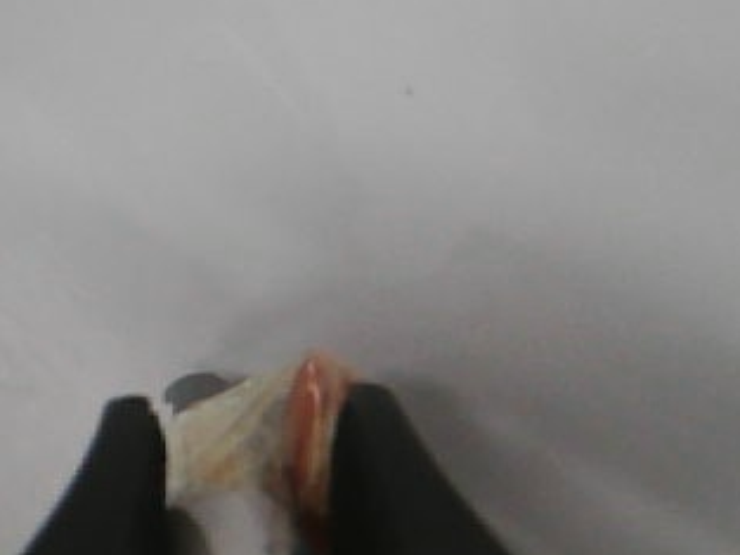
If I'm looking through this camera, how far away is the point at [736, 8]? -> Around 151 millimeters.
What's farther from the viewpoint: the point at [627, 478] or the point at [119, 539]? -> The point at [627, 478].
Need depth of the point at [384, 327] from the camera. -> Around 182 millimeters.
nearer the camera? the point at [22, 336] or the point at [601, 350] -> The point at [601, 350].
What's the camera's distance to the point at [29, 5]? -> Around 185 millimeters.
For the log: distance between the point at [736, 8] and the point at [29, 5]? -> Around 109 millimeters.
